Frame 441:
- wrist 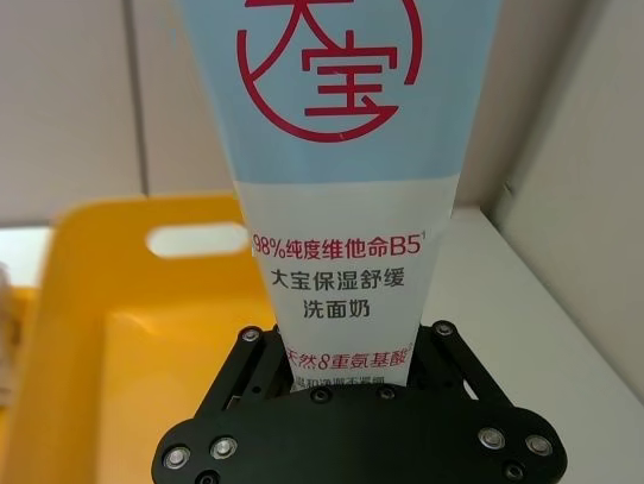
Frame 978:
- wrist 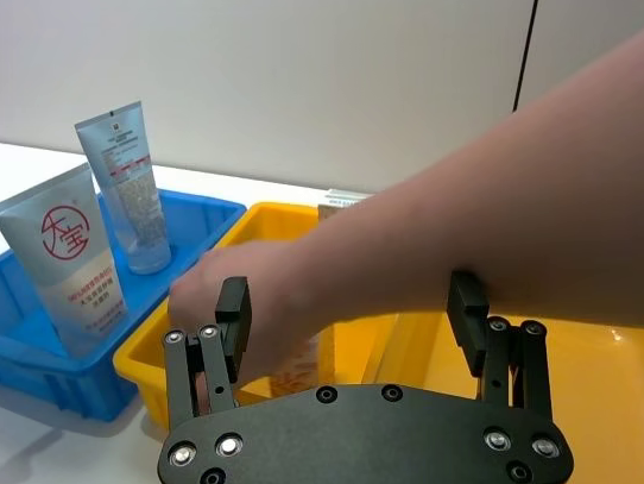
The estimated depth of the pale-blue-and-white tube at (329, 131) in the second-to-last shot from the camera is 8.2 cm.
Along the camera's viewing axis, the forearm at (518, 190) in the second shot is 11.1 cm out.
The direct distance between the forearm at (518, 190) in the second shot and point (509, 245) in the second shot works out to 1.4 cm.
